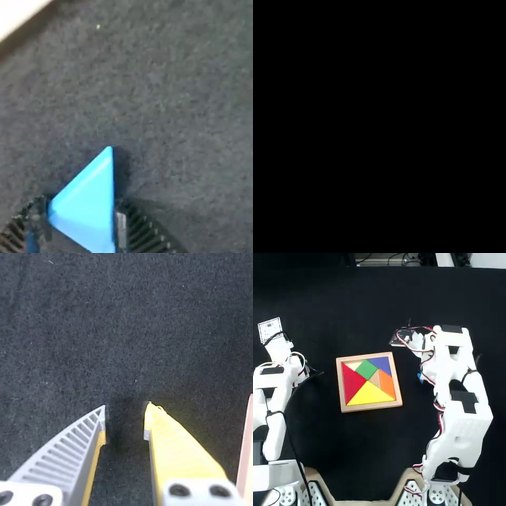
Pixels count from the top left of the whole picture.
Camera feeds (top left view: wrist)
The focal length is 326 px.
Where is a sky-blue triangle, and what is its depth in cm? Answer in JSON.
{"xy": [90, 209], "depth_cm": 11.3}
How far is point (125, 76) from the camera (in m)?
0.099
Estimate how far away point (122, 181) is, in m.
0.117
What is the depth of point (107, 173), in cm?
10.8
